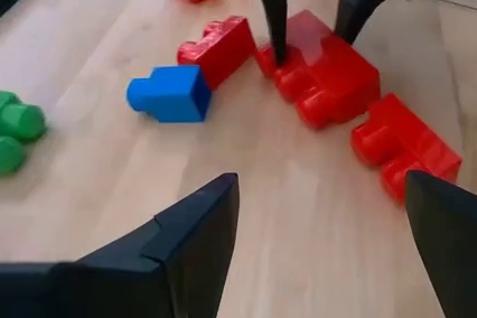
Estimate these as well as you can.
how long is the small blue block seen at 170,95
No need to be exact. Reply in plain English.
Somewhere around 6 cm.
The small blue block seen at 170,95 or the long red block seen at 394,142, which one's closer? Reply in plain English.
Pretty sure it's the long red block.
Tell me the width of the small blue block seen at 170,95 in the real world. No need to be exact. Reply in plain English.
The small blue block seen at 170,95: about 4 cm.
